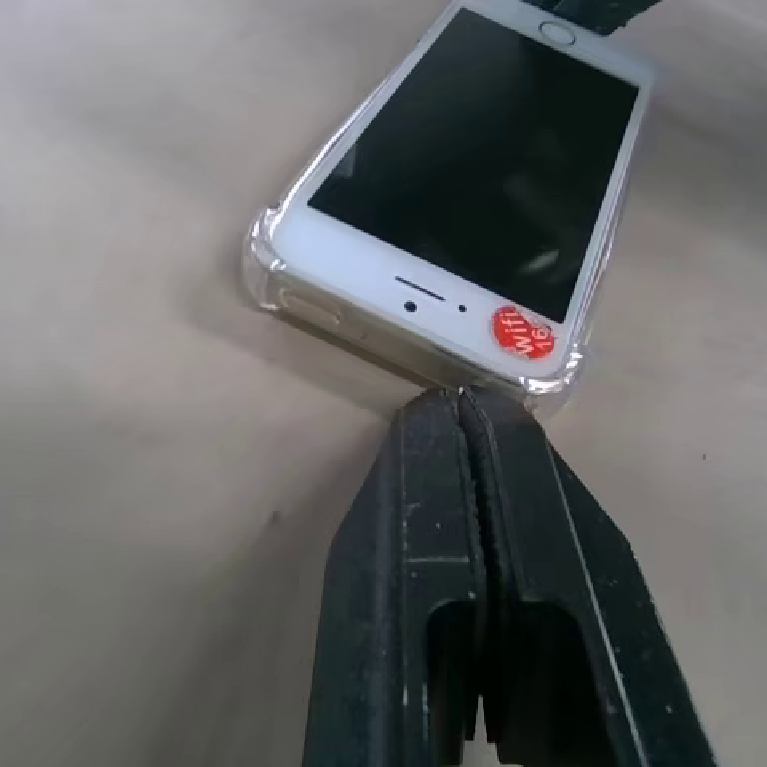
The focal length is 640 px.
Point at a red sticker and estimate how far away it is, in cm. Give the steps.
Position in the image: (523, 336)
Endpoints: (492, 317), (549, 352)
Apparent size = √((549 − 492)² + (352 − 317)²) = 67 px
Real size ≈ 1.1 cm
Depth = focal length × real size ÷ apparent size = 640 × 1.1 ÷ 67 = 10.5 cm
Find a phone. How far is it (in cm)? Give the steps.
Position in the image: (445, 230)
Endpoints: (339, 130), (608, 248)
Apparent size = √((608 − 339)² + (248 − 130)²) = 294 px
Real size ≈ 5.7 cm
Depth = focal length × real size ÷ apparent size = 640 × 5.7 ÷ 294 = 12.4 cm
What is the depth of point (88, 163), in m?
0.111
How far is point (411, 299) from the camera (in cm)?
10.4
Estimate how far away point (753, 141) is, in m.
0.181
